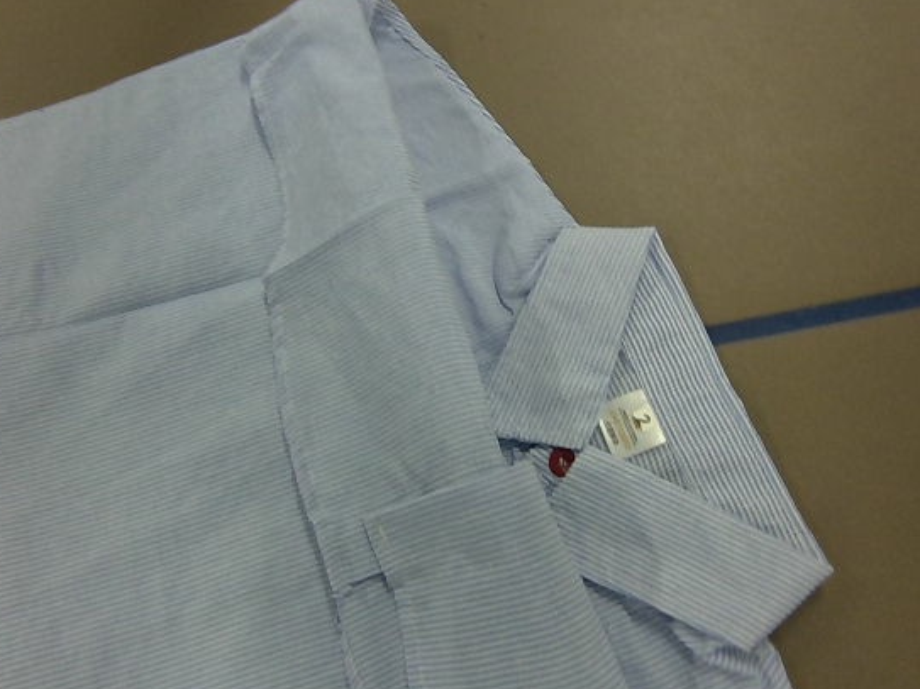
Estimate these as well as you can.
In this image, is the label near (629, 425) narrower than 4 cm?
yes
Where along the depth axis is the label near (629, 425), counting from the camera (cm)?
About 33.8 cm.
